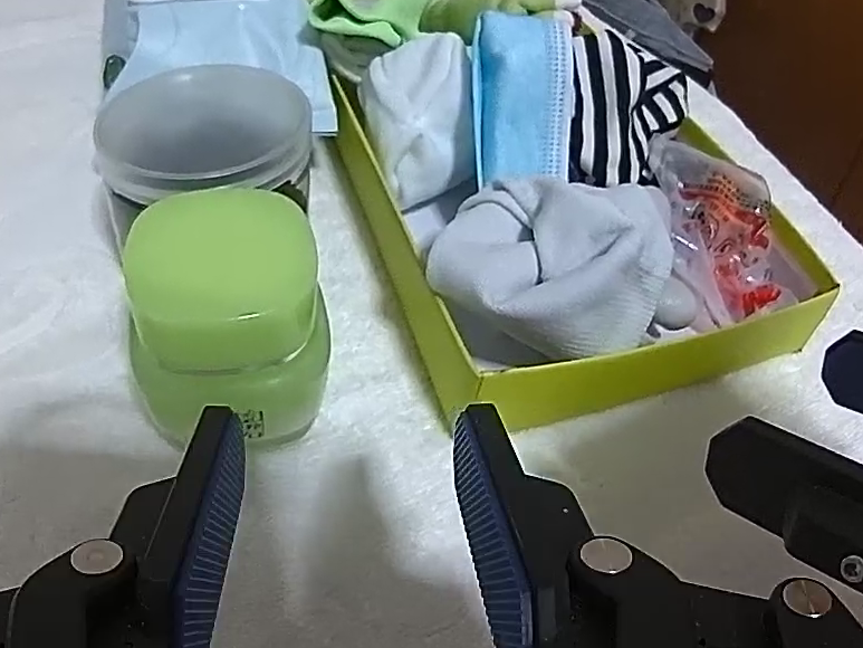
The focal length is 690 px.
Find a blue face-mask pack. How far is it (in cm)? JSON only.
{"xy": [520, 96], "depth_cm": 22.4}
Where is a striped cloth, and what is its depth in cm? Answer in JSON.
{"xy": [624, 103], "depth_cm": 24.3}
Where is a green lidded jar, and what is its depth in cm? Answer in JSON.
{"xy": [228, 321], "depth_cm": 15.2}
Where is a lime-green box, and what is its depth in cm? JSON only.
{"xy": [624, 374], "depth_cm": 18.8}
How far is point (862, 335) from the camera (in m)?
0.13
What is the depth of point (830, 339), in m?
0.23
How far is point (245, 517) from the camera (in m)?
0.17
